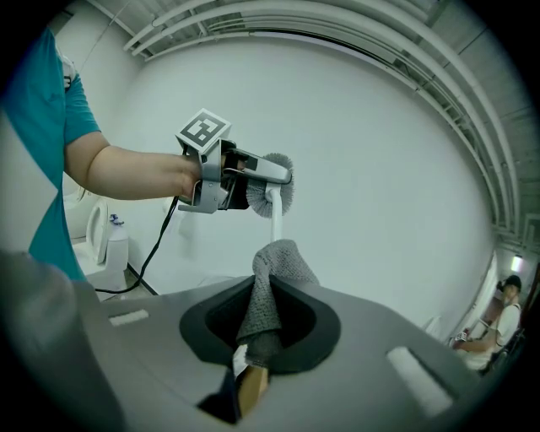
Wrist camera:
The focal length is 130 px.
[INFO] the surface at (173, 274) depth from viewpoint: 78.2 centimeters
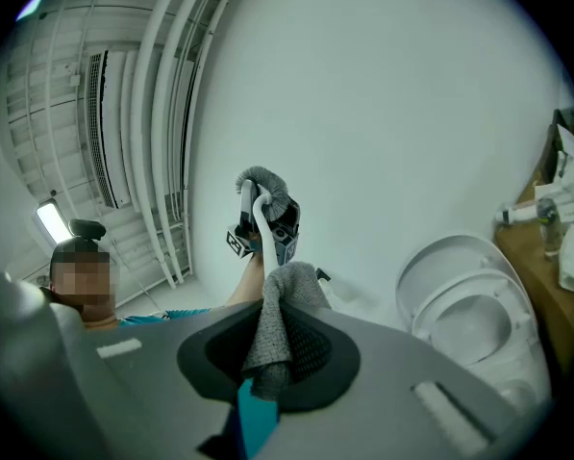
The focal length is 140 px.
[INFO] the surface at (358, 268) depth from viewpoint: 67.5 centimeters
